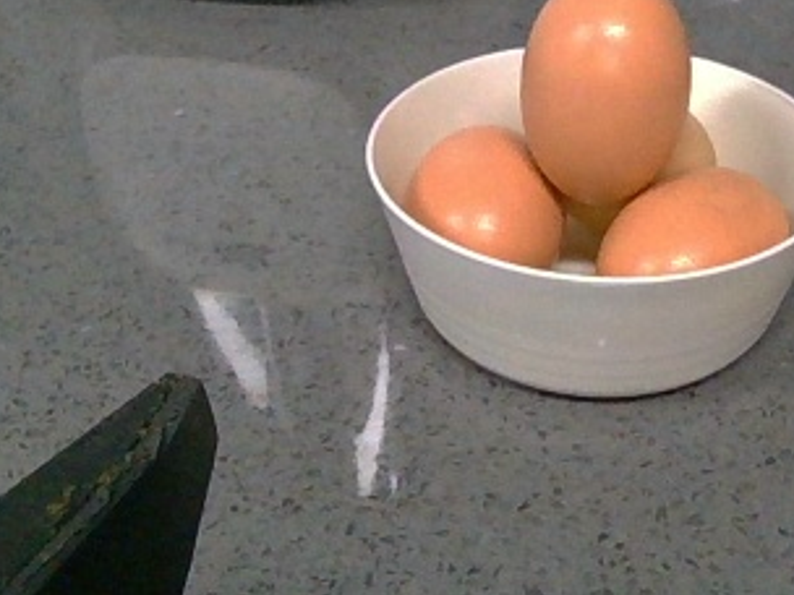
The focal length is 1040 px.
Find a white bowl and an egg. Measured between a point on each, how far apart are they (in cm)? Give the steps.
White bowl: pixel (549, 330), depth ≈ 23.1 cm
Egg: pixel (609, 58), depth ≈ 24.6 cm
Difference in the image plane ≈ 6.4 cm
Depth difference = 24.6 − 23.1 = 1.5 cm
Total distance = √(difference in the image plane² + depth difference²) = √(6.4² + 1.5²) = 6.6 cm
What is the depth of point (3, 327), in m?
0.271
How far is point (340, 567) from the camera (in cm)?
20.9
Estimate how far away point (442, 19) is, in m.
0.454
